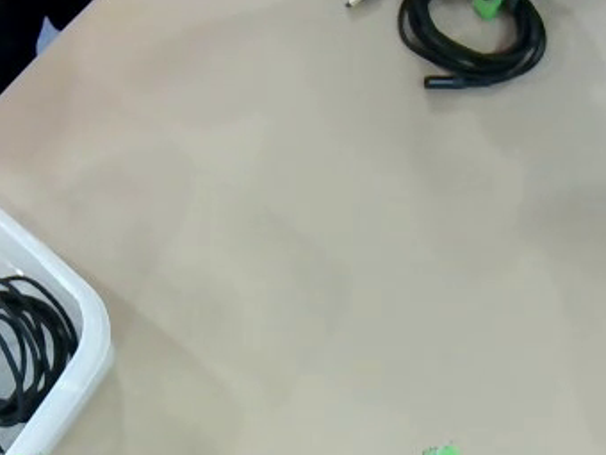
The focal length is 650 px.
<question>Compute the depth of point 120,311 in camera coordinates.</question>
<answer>Its depth is about 46.2 centimetres.</answer>
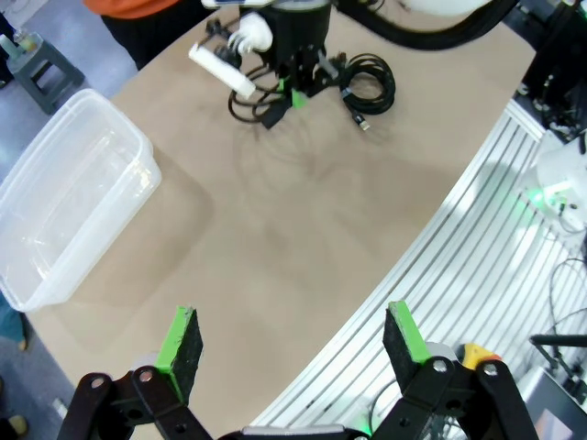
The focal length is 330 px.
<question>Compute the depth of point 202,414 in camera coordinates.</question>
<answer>Its depth is about 43.3 centimetres.</answer>
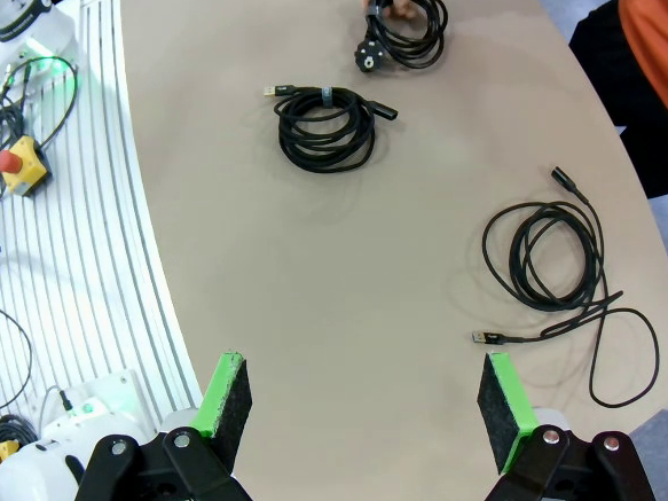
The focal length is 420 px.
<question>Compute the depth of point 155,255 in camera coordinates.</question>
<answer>Its depth is about 59.2 centimetres.</answer>
